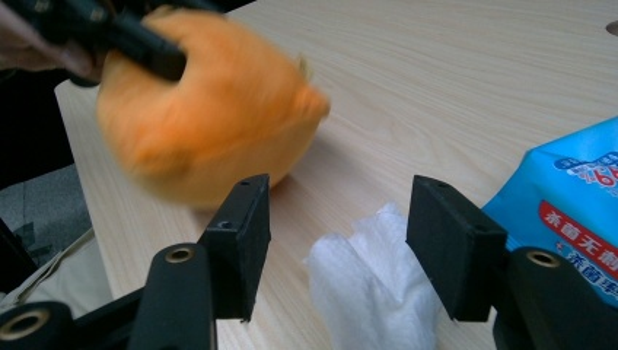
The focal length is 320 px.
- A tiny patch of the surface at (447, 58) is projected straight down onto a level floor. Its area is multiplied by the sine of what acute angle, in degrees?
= 90
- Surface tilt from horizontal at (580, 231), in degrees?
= 71
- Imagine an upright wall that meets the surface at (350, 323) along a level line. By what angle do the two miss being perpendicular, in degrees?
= 47
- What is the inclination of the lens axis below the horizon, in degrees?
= 44
